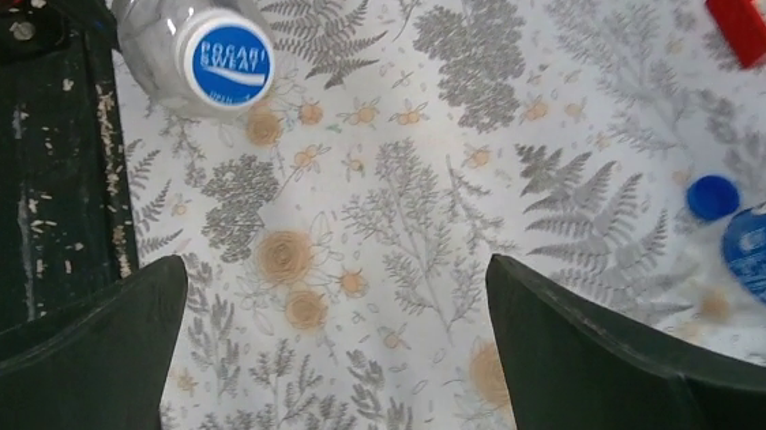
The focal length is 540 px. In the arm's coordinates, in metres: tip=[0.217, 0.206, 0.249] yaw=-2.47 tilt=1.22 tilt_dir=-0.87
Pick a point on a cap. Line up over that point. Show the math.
Cap: at (712, 196)
Where the gripper would land: (372, 342)
Error right in the picture ≈ 0.234 m
Error up in the picture ≈ 0.092 m
Picture right, in the arm's axes = (cos(yaw), sin(yaw)) = (cos(-2.47), sin(-2.47)) = (-0.783, -0.622)
Picture up, in the arm's axes = (-sin(yaw), cos(yaw)) = (0.622, -0.783)
Move = error right × picture right + error up × picture up = 0.234 × (-0.783, -0.622) + 0.092 × (0.622, -0.783) = (-0.126, -0.218) m
Target = tip + move = (0.217, 0.206) + (-0.126, -0.218) = (0.091, -0.012) m
Distance to move = √((-0.126)² + (-0.218)²) = 0.252 m
Already lined up (within 0.02 m)? 0.252 ≥ 0.02, so no
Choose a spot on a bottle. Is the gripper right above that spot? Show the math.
Bottle: at (194, 36)
Where the gripper would land: (372, 342)
Error right in the picture ≈ -0.042 m
Error up in the picture ≈ 0.068 m
Picture right, in the arm's axes = (cos(yaw), sin(yaw)) = (cos(-2.47), sin(-2.47)) = (-0.783, -0.622)
Picture up, in the arm's axes = (-sin(yaw), cos(yaw)) = (0.622, -0.783)
Move = error right × picture right + error up × picture up = -0.042 × (-0.783, -0.622) + 0.068 × (0.622, -0.783) = (0.075, -0.027) m
Target = tip + move = (0.217, 0.206) + (0.075, -0.027) = (0.292, 0.179) m
Distance to move = √(0.075² + (-0.027)²) = 0.080 m
Lined up (within 0.02 m)? 0.080 ≥ 0.02, so no
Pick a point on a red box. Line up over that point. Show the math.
Red box: at (739, 19)
Where the gripper would land: (372, 342)
Error right in the picture ≈ 0.274 m
Error up in the picture ≈ 0.224 m
Picture right, in the arm's axes = (cos(yaw), sin(yaw)) = (cos(-2.47), sin(-2.47)) = (-0.783, -0.622)
Picture up, in the arm's axes = (-sin(yaw), cos(yaw)) = (0.622, -0.783)
Move = error right × picture right + error up × picture up = 0.274 × (-0.783, -0.622) + 0.224 × (0.622, -0.783) = (-0.075, -0.346) m
Target = tip + move = (0.217, 0.206) + (-0.075, -0.346) = (0.142, -0.140) m
Distance to move = √((-0.075)² + (-0.346)²) = 0.354 m
Already lined up (within 0.02 m)? 0.354 ≥ 0.02, so no
